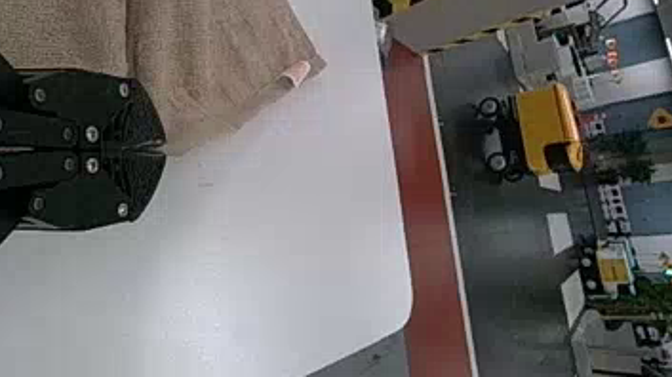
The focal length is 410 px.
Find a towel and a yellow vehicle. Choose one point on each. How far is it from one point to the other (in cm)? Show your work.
Towel: at (147, 0), depth: about 24.4 cm
Yellow vehicle: at (530, 143), depth: about 357.5 cm
Gap in the image plane: about 206.6 cm
Depth gap = 357.5 - 24.4 = 333.1 cm
Distance = sqrt(gap in the image plane^2 + depth gap^2) = sqrt(206.6^2 + 333.1^2) = 392.0 cm
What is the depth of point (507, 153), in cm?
369.6
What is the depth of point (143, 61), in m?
0.23
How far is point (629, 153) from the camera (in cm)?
1165.3
